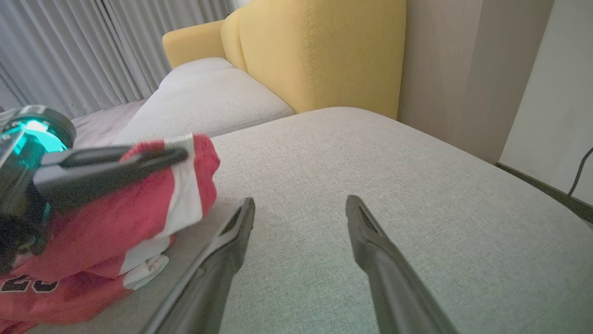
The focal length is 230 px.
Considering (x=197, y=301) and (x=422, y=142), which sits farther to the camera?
(x=422, y=142)

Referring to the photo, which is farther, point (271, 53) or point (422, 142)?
point (271, 53)

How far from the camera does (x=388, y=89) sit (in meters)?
0.678

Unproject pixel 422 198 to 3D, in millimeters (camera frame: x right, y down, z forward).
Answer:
(133, 13, 241)

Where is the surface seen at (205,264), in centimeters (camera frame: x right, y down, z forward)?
(-3.0, 2.6, 7.4)

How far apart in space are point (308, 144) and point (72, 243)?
292 millimetres

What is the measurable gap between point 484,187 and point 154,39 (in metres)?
3.787

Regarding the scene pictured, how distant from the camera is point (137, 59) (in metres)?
2.876

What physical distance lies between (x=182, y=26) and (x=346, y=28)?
327.0 cm

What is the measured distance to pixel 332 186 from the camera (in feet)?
0.890

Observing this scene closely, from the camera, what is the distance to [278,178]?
0.293 meters

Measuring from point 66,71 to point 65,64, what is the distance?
2.94 inches

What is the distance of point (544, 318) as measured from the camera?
0.152m

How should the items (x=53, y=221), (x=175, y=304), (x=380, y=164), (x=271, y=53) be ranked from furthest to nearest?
(x=271, y=53)
(x=380, y=164)
(x=53, y=221)
(x=175, y=304)

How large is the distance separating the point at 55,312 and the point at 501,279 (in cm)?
35.1

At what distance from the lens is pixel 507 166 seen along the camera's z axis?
28.94 inches

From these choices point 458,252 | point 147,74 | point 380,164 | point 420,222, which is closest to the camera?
point 458,252

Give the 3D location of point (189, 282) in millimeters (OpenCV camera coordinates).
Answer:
(-32, 29, 68)

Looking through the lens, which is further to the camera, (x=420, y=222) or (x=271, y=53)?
(x=271, y=53)

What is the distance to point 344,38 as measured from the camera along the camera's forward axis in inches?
21.96

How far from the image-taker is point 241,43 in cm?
144.8

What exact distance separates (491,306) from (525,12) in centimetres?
69.1

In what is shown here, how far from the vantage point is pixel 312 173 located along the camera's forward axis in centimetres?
29.5
